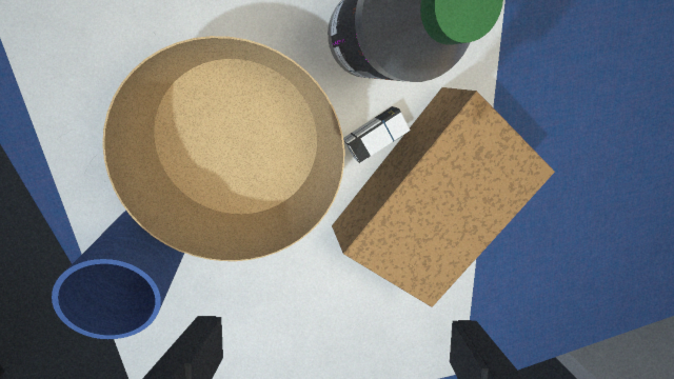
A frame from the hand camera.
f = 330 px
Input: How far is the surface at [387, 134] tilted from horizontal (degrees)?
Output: about 0°
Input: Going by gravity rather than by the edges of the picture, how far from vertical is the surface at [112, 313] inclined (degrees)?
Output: about 0°
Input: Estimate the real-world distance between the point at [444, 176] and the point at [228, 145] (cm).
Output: about 17.6 cm
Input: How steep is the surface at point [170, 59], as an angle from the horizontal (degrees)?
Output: about 82°
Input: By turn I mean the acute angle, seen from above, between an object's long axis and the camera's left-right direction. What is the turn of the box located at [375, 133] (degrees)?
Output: about 31°
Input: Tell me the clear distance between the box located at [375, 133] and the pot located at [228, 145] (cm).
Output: about 1.8 cm
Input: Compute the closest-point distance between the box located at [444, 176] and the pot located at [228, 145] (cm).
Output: about 3.9 cm
